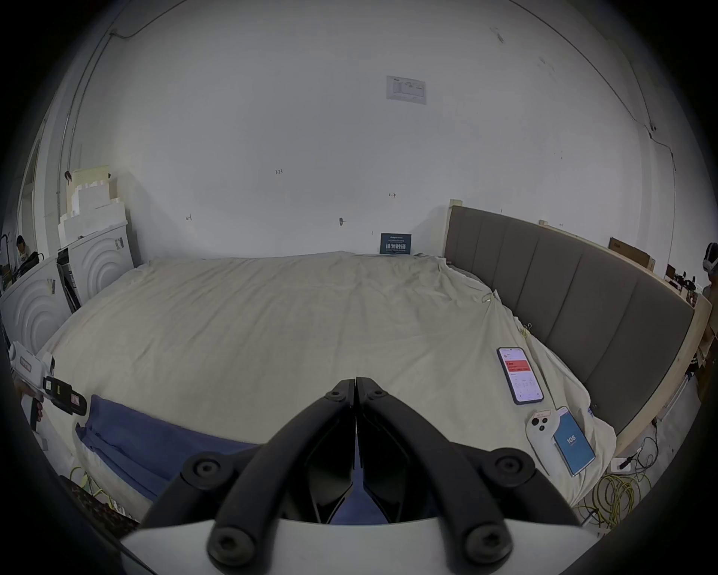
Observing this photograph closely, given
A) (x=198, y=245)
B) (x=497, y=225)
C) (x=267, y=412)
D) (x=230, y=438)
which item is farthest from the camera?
(x=198, y=245)

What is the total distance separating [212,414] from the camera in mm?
275

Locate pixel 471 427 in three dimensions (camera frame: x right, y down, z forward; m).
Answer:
(0.191, 0.238, 0.280)

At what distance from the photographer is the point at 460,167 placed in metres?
0.996

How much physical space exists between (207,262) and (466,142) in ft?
5.294

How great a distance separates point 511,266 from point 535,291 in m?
0.130

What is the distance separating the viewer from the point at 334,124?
2.886 ft

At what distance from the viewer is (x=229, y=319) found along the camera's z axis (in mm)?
528

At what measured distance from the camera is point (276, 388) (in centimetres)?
35.4

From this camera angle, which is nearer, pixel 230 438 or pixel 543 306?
pixel 230 438

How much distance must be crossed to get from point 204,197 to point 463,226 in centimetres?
142.1

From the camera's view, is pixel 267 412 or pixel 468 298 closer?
pixel 267 412

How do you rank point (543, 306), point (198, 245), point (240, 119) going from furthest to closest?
point (198, 245)
point (240, 119)
point (543, 306)

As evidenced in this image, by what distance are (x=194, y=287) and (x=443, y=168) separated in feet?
4.414

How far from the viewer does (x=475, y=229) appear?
78.3 centimetres

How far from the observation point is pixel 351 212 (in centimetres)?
108.8

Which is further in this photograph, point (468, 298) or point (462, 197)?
point (462, 197)

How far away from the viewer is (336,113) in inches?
33.62

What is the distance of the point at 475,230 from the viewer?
2.566ft

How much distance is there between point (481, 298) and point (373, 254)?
0.646 m

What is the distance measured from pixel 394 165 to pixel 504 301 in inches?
33.39

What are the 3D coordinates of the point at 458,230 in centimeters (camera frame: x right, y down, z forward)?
(47.5, -27.4, 92.6)

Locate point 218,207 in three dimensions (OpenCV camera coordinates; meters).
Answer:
(-0.820, -0.470, 1.004)
